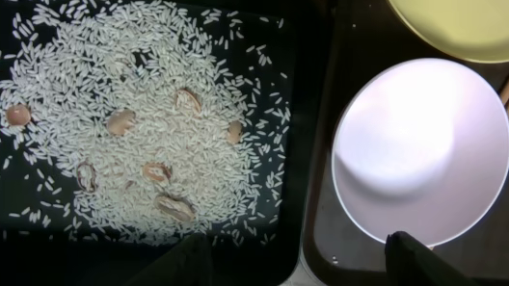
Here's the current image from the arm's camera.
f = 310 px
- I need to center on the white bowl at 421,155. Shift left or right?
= right
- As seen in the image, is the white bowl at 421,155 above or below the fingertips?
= above
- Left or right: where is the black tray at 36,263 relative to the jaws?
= left
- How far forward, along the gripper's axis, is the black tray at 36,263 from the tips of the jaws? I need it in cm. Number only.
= 6.8
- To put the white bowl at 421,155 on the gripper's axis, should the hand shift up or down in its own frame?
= down
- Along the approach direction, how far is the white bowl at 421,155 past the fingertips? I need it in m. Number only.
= 0.138
